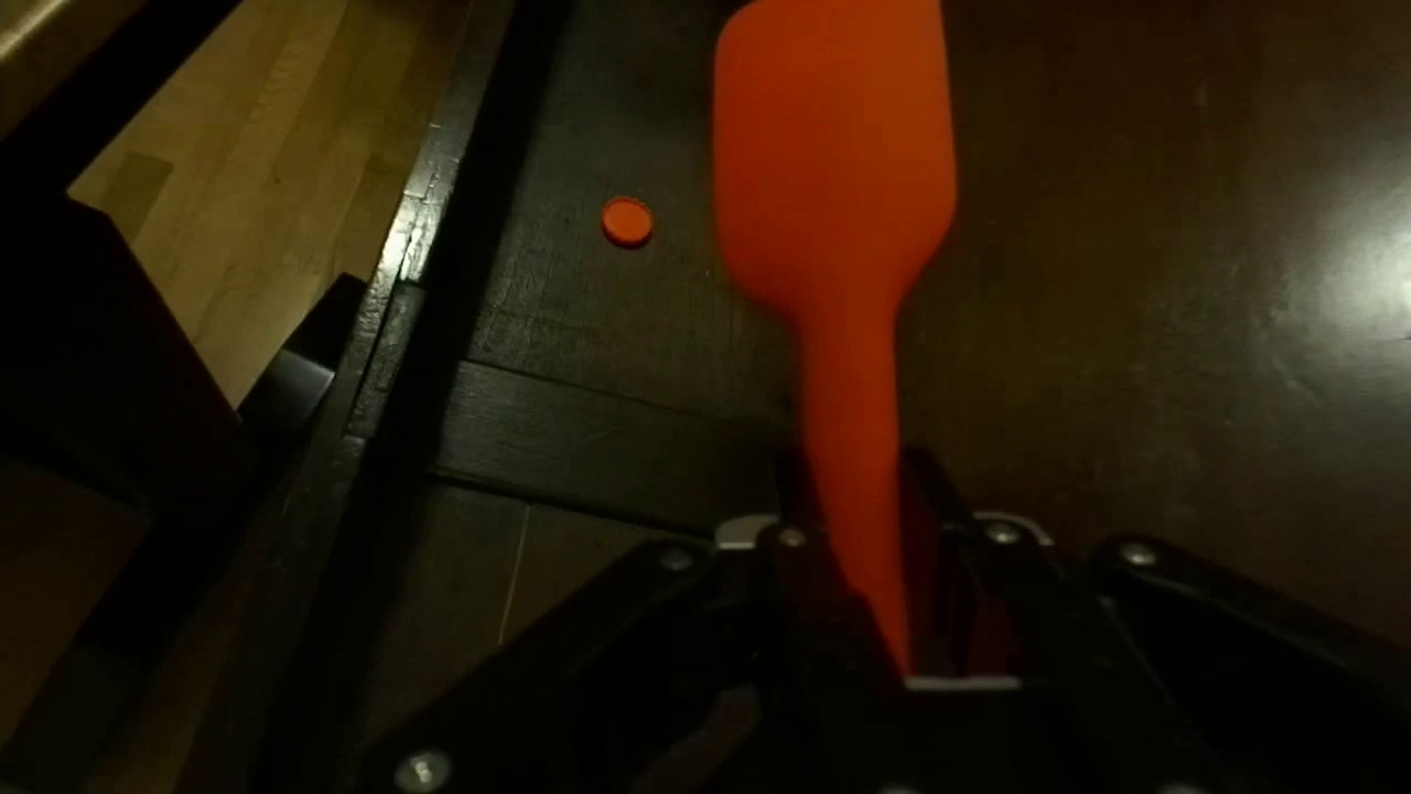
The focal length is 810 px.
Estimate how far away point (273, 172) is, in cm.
127.4
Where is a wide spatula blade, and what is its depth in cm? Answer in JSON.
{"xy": [833, 143], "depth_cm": 17.7}
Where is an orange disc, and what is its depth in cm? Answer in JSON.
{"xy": [626, 223], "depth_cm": 50.5}
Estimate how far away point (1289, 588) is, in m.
0.248
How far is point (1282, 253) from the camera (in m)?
0.292
